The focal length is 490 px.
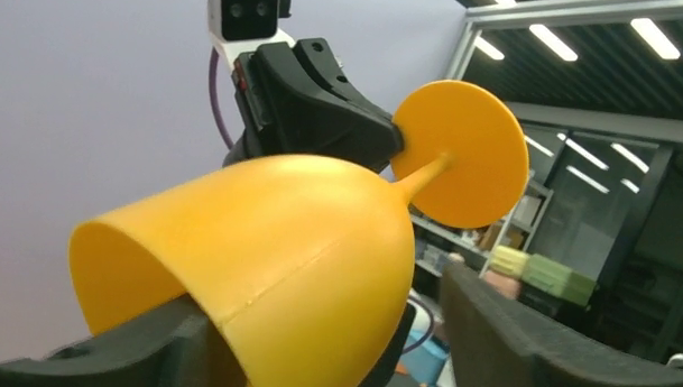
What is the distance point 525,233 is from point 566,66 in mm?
1595

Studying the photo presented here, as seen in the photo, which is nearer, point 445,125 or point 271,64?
point 445,125

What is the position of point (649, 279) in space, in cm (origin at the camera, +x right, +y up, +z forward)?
(243.7, -68.1, 372.0)

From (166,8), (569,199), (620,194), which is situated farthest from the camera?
(569,199)

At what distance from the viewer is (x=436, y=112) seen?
0.752 ft

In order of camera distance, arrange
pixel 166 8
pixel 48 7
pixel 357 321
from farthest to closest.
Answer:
pixel 166 8 > pixel 48 7 > pixel 357 321

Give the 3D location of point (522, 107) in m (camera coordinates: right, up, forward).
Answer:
(1.851, 0.882, 4.926)

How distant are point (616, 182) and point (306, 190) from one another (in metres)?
4.749

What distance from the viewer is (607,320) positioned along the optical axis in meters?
3.863

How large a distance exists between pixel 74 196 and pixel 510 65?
417.7 centimetres

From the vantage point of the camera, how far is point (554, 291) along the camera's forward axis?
379.6 centimetres

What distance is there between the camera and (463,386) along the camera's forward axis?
4.35 inches

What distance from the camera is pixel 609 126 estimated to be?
13.805 ft

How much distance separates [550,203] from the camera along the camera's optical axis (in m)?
4.633

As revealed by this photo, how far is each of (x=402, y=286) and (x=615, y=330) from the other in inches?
173.28

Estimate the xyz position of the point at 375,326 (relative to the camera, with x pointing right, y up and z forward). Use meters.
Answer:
(0.009, -0.037, 0.132)

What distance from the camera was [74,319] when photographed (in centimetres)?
71.4

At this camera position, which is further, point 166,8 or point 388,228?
point 166,8

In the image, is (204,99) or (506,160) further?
(204,99)

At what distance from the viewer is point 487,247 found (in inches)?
178.66

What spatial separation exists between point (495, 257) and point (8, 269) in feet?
13.518

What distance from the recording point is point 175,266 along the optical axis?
10.0 centimetres

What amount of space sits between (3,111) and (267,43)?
465 millimetres
